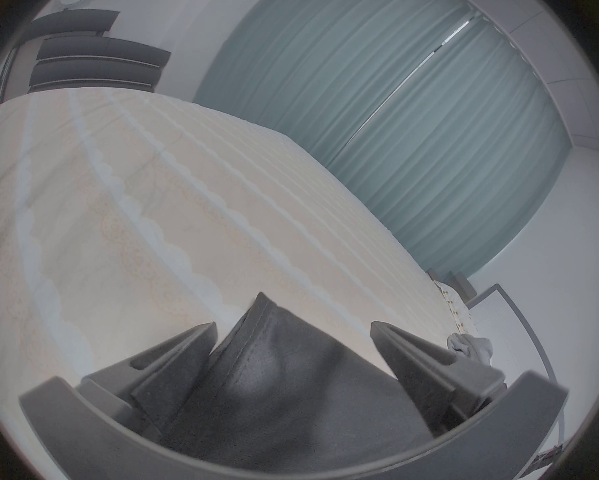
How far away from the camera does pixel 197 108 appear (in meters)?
0.34

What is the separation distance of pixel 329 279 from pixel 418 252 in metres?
1.52

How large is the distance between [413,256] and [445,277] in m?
0.48

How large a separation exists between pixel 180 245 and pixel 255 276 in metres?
0.06

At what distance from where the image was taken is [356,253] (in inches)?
12.30

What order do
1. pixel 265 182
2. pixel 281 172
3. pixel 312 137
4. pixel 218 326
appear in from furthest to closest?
pixel 312 137 → pixel 281 172 → pixel 265 182 → pixel 218 326

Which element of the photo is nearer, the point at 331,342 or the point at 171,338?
the point at 171,338

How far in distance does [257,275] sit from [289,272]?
0.119 feet

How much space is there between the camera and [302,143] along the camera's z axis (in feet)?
4.12

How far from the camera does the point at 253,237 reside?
0.523 ft

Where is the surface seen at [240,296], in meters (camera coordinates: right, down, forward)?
(-0.041, 0.039, 0.110)

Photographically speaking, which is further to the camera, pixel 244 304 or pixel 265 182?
pixel 265 182

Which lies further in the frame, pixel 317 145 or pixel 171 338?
pixel 317 145

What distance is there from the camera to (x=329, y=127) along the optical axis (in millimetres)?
1154

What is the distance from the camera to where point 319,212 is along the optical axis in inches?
12.89

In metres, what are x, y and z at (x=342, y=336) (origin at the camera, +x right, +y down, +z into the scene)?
(0.042, 0.091, 0.146)

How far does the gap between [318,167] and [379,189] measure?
67.1 cm

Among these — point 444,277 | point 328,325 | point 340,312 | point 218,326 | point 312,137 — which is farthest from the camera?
point 444,277

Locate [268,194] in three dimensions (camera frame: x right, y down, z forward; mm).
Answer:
(-45, -65, 239)

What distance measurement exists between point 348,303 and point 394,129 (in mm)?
1377

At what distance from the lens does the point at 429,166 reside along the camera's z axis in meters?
1.04

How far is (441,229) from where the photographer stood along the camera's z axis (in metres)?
1.19

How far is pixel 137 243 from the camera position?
0.08 metres
